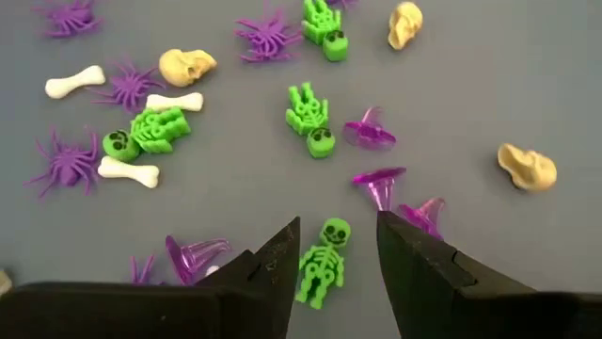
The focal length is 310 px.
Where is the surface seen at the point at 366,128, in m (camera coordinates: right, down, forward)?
(0.028, -0.020, 0.137)

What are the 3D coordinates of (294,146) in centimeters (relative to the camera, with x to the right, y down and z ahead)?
(-0.4, -1.2, 14.0)

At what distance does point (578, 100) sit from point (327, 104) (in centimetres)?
13.0

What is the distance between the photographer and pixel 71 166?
12.8 cm

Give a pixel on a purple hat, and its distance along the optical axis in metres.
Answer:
(382,184), 0.132 metres

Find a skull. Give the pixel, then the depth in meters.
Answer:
(527, 167), 0.130 meters

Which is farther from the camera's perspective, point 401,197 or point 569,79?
point 569,79

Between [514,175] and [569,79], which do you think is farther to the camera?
[569,79]

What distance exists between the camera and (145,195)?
13.0 centimetres

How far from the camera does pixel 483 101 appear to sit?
15.2 cm

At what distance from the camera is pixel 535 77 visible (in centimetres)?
15.8

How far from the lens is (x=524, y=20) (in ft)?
0.557

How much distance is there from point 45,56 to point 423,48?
190 millimetres

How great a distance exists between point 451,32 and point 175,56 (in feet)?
0.469

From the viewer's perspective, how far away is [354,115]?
0.478 ft

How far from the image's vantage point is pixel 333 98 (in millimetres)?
148

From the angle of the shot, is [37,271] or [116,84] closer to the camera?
[37,271]

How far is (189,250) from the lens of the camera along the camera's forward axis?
0.399 feet

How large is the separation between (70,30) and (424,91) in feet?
0.596
